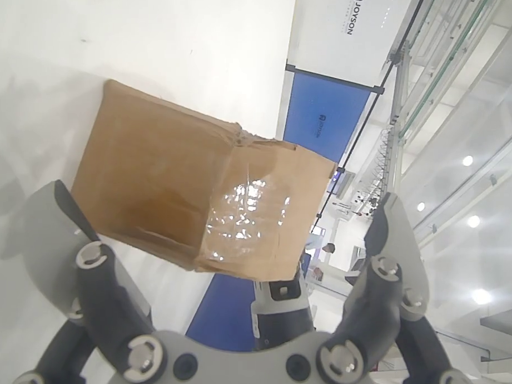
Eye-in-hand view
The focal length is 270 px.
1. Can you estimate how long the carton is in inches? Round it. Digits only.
5
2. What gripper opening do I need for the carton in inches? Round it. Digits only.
3
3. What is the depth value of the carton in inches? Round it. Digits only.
5
